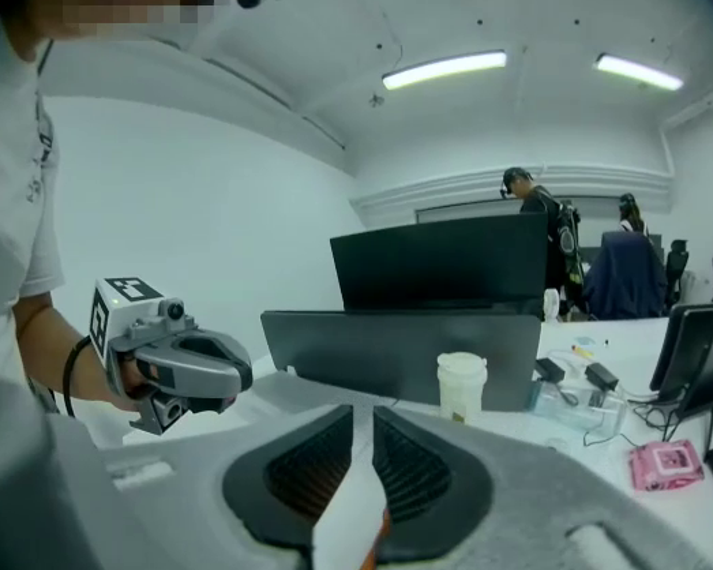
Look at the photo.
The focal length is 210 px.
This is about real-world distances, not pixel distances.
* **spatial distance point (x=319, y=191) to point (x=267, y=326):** 231 centimetres
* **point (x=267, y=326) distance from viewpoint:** 70 centimetres
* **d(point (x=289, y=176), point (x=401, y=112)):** 218 centimetres
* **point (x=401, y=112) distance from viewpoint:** 272 centimetres
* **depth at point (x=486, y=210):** 296 centimetres
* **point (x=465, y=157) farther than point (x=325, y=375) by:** 201 centimetres
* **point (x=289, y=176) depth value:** 211 centimetres
